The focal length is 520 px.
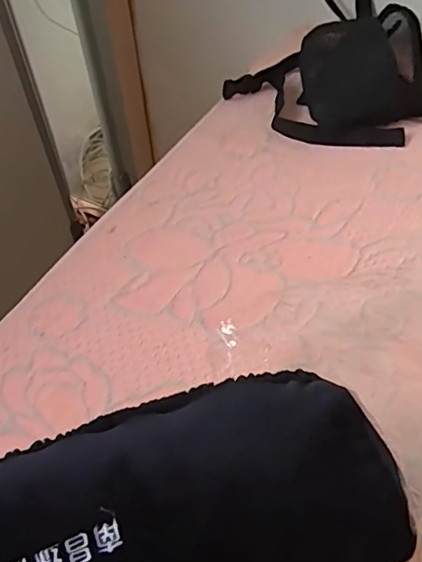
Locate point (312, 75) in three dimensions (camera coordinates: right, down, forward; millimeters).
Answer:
(135, -273, 720)

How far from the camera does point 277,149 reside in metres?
0.675

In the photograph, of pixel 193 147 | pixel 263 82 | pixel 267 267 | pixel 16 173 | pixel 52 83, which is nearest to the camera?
pixel 267 267

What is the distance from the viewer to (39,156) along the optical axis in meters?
1.307

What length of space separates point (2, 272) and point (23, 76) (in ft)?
1.540

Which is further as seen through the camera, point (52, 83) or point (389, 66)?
point (52, 83)

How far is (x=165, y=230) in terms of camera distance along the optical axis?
1.960 ft

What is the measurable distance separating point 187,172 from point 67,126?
1127mm

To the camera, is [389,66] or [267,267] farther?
[389,66]

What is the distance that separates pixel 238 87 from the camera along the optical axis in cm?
74.4

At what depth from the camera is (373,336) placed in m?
0.491

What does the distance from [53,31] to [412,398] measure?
1.422 meters

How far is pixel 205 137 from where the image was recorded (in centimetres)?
68.6

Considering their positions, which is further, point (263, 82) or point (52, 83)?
point (52, 83)

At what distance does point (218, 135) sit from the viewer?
0.691m

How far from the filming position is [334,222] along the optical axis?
58.7cm

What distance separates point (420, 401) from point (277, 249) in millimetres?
212

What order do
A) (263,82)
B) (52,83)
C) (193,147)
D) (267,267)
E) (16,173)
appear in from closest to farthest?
1. (267,267)
2. (193,147)
3. (263,82)
4. (16,173)
5. (52,83)

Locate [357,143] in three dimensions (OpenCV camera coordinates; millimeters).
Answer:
(184, -171, 678)

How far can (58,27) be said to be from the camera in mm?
1477

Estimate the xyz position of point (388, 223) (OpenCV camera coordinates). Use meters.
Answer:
(0.194, -0.062, 0.586)

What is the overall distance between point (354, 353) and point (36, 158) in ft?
3.498

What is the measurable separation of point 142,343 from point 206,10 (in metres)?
0.792
